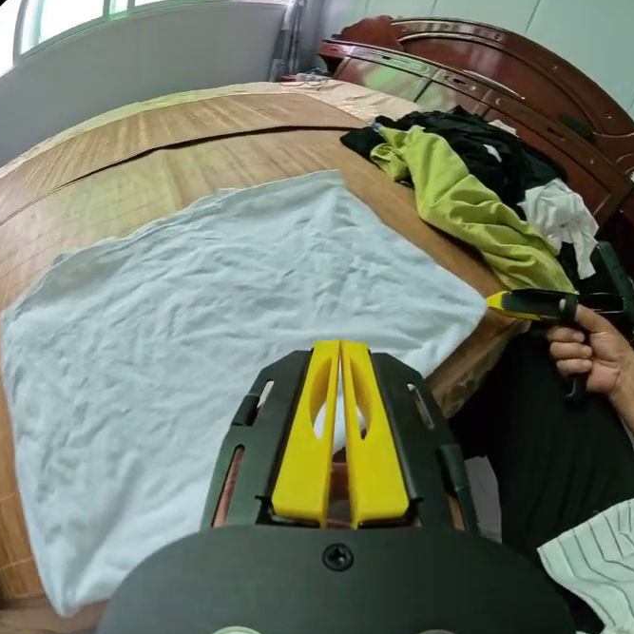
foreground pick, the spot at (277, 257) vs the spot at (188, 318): The spot at (188, 318)
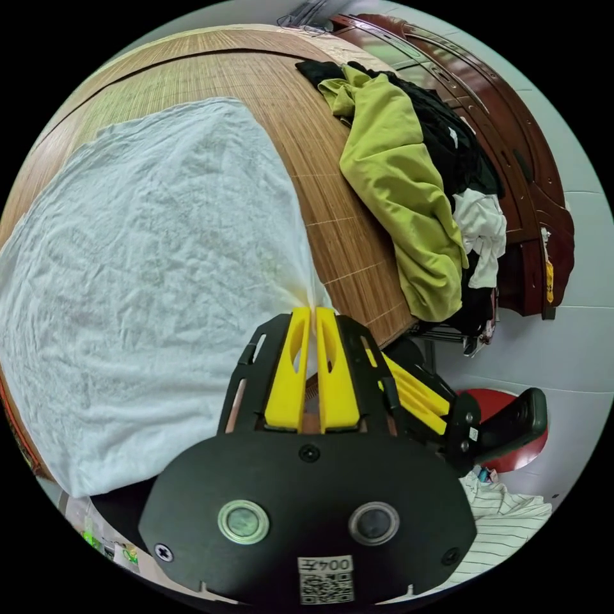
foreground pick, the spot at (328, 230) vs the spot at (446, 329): The spot at (328, 230)
